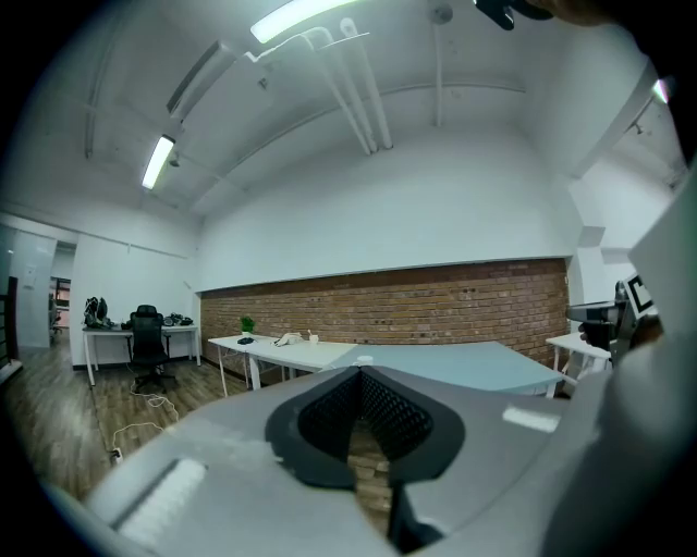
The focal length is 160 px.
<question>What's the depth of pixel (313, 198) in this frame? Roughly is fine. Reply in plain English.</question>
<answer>It's about 1.6 m away.</answer>
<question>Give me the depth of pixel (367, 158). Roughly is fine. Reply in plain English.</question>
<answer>About 1.4 m.</answer>
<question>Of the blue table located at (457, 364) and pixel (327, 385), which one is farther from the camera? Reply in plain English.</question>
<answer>The blue table located at (457, 364).</answer>
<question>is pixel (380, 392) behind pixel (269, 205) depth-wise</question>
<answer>No.</answer>
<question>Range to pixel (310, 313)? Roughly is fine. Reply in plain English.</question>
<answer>Roughly 1.6 m from the viewpoint.</answer>
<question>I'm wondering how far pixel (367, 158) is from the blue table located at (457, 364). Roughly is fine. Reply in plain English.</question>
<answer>They're about 1.9 m apart.</answer>
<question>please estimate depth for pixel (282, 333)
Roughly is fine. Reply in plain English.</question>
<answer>The camera is 1.7 m from pixel (282, 333).</answer>
